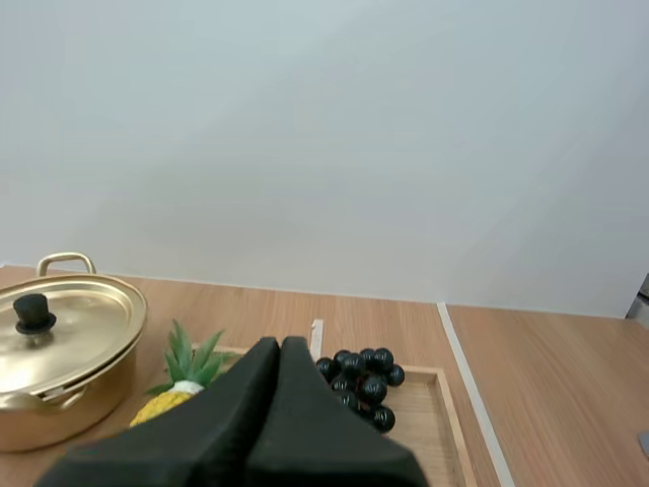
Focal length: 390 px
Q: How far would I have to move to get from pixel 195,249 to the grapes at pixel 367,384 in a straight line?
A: 31.1cm
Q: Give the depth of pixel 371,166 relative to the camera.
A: 45.6cm
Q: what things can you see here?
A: a lidded pot, a pineapple, dark grapes, a tray and a black gripper
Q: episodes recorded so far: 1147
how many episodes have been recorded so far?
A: 1147 episodes
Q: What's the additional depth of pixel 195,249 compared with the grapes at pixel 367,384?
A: 20.5cm
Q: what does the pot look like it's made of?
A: shiny metal
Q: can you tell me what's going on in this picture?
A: a black gripper reaches over a wood-look table with a lidded pot, a toy-looking pineapple and a bunch of dark grapes by a shallow tray, with a plain pale wall behind.
